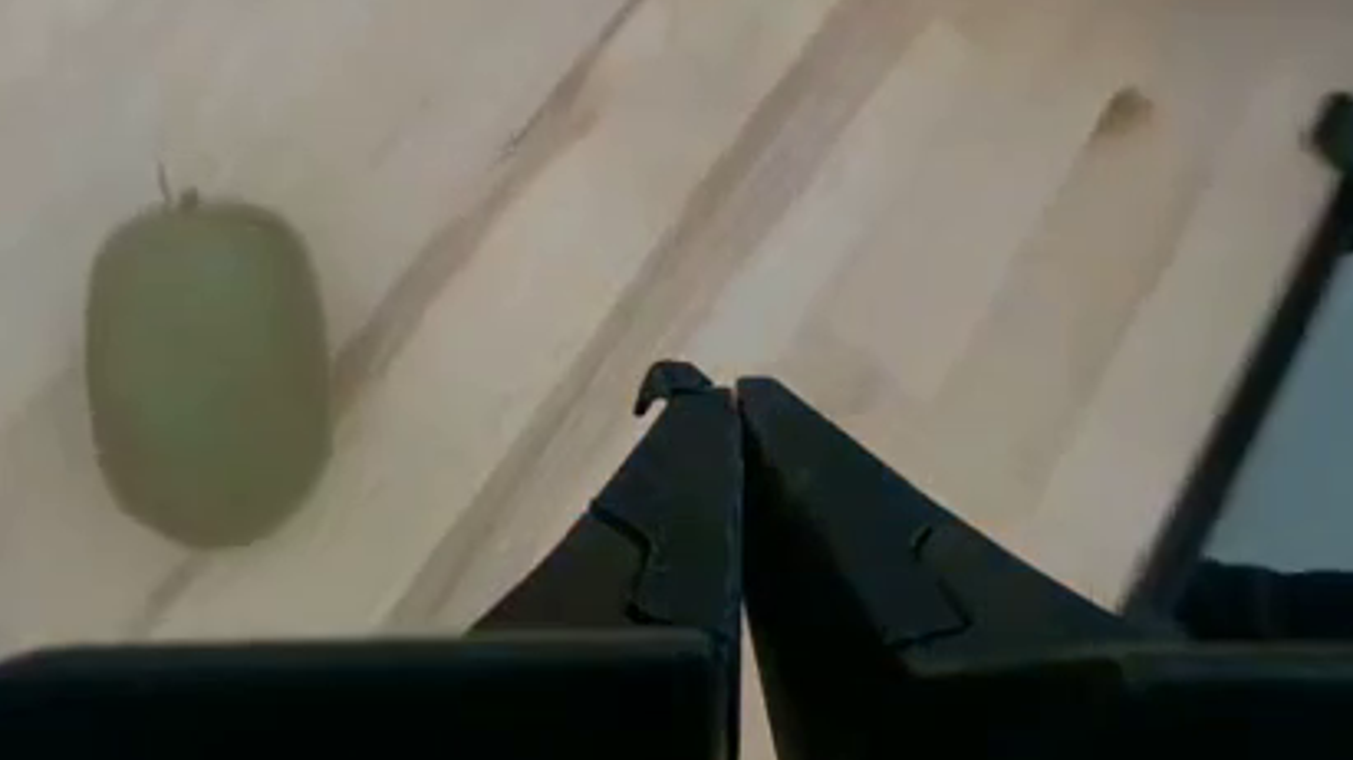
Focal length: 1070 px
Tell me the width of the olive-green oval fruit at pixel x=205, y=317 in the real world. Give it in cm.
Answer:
4.4 cm
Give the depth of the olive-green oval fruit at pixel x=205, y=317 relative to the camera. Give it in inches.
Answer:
7.9 in
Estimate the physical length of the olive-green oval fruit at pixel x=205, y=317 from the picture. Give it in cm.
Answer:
6.6 cm
